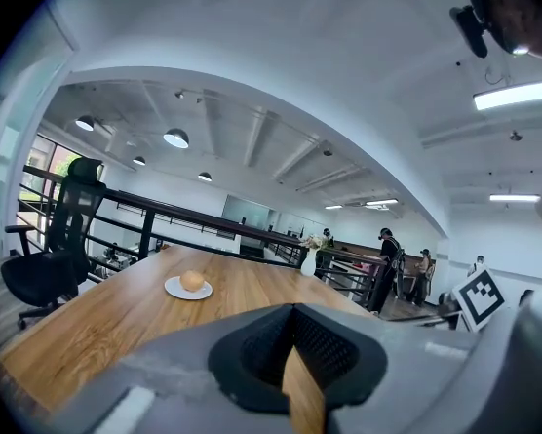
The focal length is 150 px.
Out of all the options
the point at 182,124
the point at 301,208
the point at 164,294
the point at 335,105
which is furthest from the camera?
the point at 301,208

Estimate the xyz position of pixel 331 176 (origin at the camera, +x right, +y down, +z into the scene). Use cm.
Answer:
(200.0, -139.2, 457.9)

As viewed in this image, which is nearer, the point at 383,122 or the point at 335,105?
the point at 335,105

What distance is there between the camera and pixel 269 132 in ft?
13.012

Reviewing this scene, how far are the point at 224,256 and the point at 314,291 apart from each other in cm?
61.4

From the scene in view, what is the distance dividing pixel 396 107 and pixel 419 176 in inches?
51.93

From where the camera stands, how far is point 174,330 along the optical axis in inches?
9.38

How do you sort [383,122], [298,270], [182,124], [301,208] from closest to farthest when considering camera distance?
[298,270], [383,122], [182,124], [301,208]

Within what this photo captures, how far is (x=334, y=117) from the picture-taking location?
132.0 cm

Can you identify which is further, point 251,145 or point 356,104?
point 251,145

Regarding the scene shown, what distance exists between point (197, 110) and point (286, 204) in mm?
4408

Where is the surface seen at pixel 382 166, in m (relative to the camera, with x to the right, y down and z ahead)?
(1.350, -0.652, 1.477)

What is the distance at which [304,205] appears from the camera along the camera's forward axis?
598.6cm

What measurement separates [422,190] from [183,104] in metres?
5.928

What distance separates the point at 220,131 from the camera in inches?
175.32

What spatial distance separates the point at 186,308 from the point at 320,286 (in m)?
0.720

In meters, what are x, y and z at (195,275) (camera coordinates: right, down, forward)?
(-0.236, 0.176, 0.414)

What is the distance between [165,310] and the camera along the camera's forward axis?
28.6cm

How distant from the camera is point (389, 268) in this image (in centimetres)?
193.9

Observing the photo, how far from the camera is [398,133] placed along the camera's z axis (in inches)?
69.06

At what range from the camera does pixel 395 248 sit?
200.4 centimetres

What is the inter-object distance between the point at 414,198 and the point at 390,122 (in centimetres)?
130.4

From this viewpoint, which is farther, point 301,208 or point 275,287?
point 301,208
